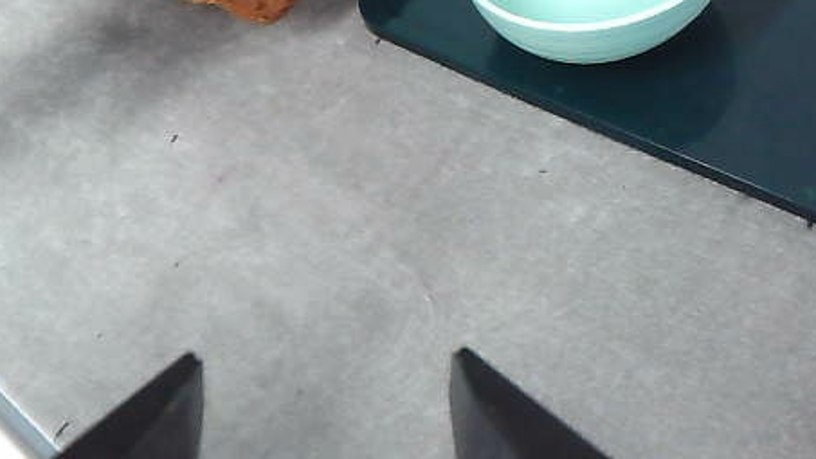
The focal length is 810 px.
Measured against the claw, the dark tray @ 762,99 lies right.
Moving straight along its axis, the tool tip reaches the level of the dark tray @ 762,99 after 22 cm.
